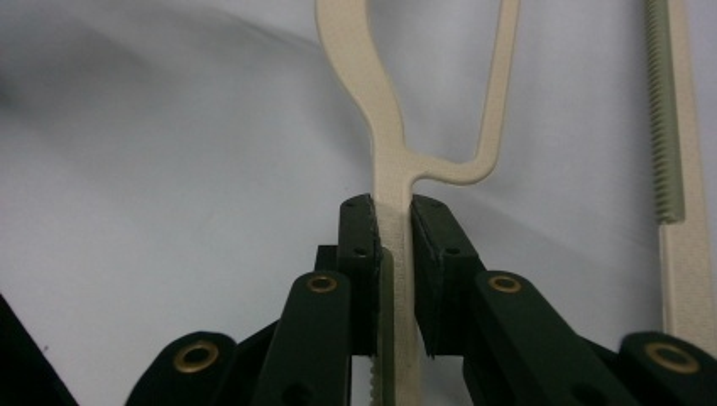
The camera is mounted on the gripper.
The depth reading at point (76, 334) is 0.13m.
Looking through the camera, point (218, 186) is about 0.15m away.
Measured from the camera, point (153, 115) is 0.17m away.
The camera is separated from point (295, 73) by 0.16m.
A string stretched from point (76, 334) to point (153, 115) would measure 0.10m.
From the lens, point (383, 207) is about 0.09m away.
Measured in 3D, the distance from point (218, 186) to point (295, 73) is 0.06m.
